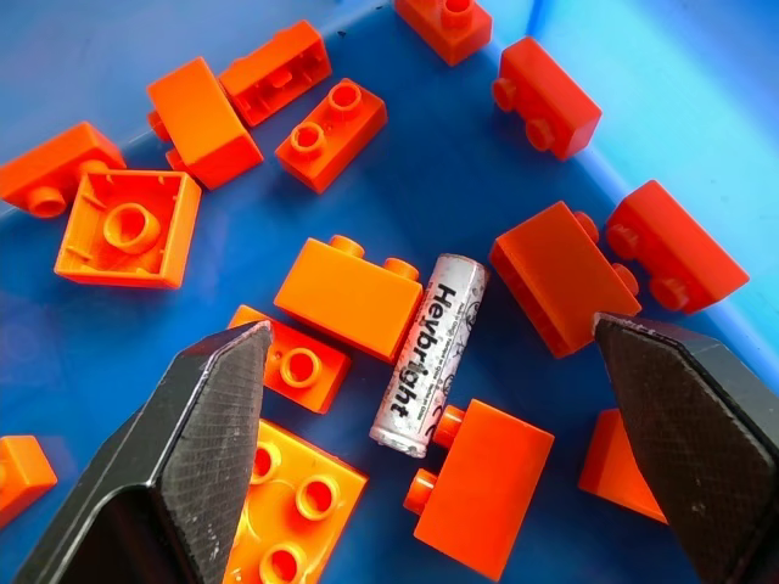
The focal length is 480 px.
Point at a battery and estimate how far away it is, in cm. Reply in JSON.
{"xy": [429, 355], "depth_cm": 11.8}
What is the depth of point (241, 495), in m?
0.081
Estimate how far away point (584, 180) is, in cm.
14.3
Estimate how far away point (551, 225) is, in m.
0.124
